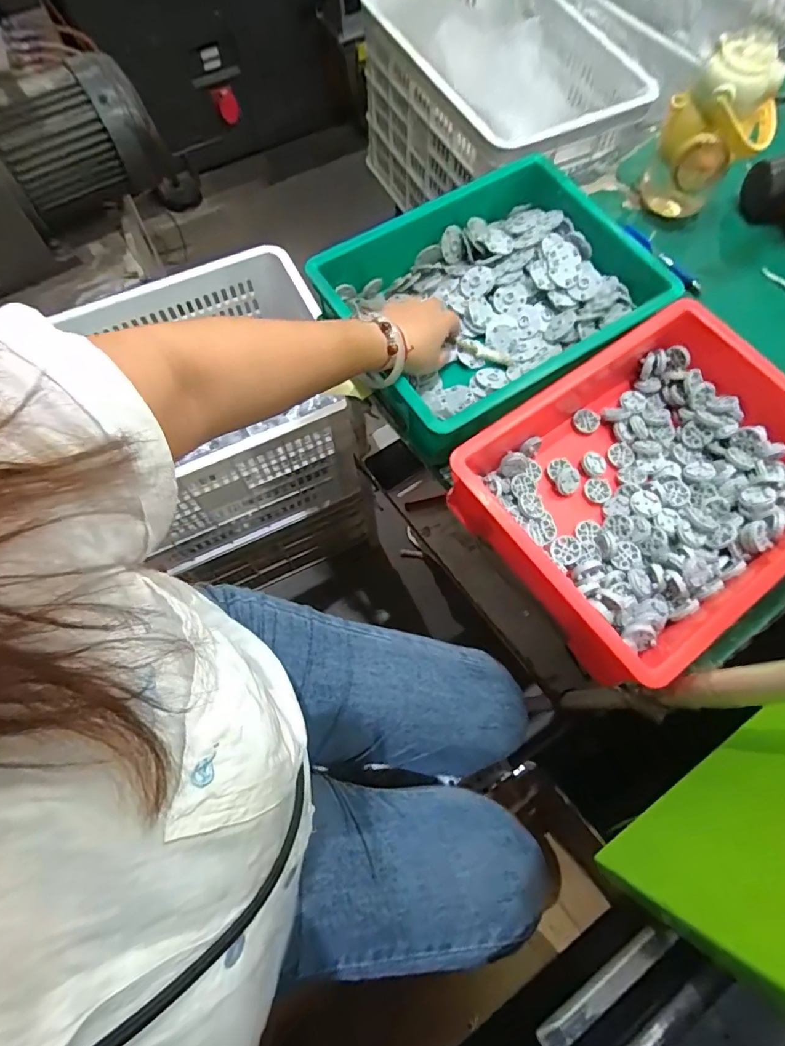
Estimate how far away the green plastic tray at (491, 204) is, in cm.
57.7
